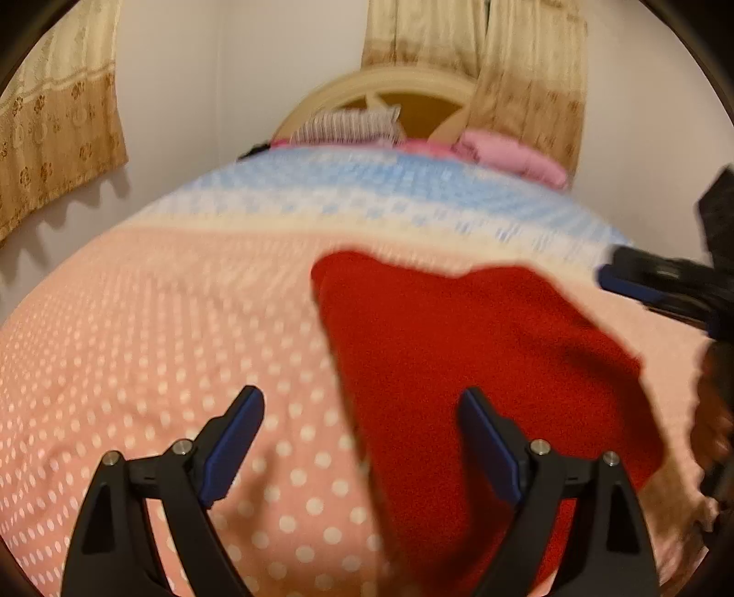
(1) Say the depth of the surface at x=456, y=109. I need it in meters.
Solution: ~1.406 m
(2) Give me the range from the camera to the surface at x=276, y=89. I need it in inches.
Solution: ~60.0 in
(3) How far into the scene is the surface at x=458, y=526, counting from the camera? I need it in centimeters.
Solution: ~8.5 cm
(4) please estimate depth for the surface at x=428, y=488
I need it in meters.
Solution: ~0.100 m
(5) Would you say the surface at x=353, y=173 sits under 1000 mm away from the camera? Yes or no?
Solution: Yes
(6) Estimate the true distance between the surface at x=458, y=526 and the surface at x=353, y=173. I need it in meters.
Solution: ~0.762 m
